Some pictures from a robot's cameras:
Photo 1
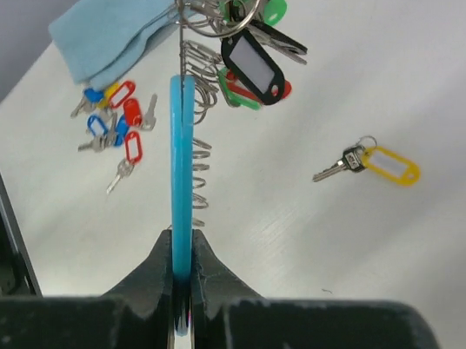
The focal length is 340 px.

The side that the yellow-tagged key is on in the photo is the right.
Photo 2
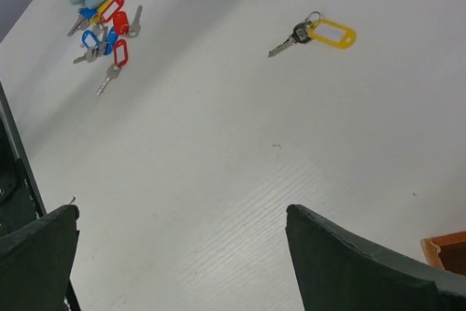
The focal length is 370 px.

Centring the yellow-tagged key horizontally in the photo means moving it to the left.
